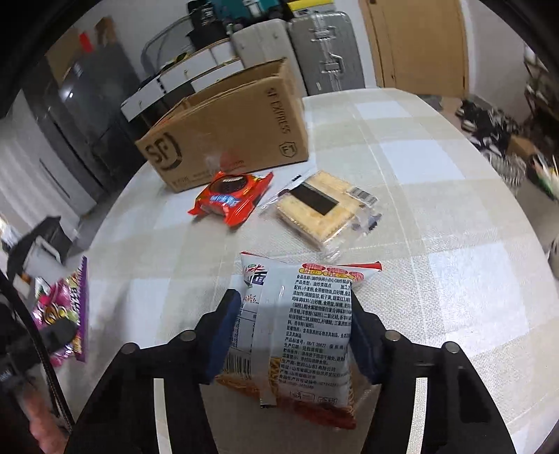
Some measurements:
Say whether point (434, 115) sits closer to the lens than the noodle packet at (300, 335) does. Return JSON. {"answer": false}
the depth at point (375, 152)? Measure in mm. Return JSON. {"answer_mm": 203}
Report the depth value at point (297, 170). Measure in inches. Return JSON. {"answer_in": 8.5}
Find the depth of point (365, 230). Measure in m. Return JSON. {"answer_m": 0.151}
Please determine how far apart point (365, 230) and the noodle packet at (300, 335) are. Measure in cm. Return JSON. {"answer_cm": 9.3}
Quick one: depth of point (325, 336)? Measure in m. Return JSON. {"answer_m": 0.090}
